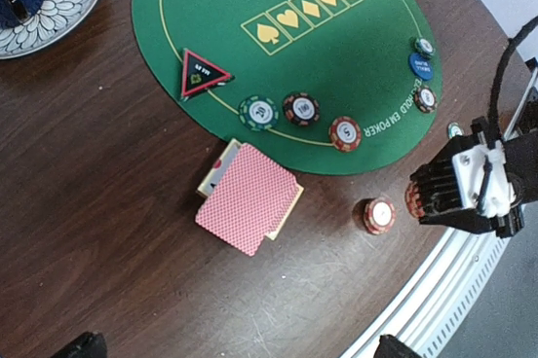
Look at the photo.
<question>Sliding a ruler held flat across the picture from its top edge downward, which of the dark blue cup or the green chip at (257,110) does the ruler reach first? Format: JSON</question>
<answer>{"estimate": "the dark blue cup"}</answer>
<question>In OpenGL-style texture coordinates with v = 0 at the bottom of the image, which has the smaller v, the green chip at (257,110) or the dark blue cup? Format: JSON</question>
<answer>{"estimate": "the green chip"}</answer>
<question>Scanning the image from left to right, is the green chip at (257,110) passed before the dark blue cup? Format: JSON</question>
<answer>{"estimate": "no"}</answer>
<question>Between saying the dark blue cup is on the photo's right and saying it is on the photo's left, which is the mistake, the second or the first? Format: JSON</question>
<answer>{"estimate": "the first"}</answer>
